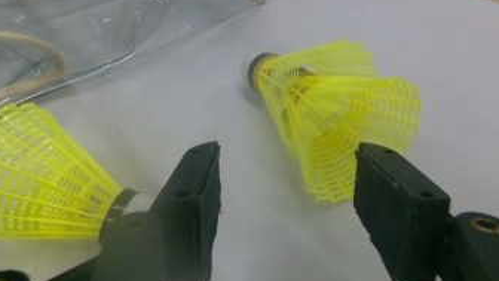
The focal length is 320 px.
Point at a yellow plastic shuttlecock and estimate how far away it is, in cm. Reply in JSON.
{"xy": [31, 191], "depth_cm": 12.4}
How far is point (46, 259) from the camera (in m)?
0.149
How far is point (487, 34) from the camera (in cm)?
24.9
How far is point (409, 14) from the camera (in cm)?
27.3
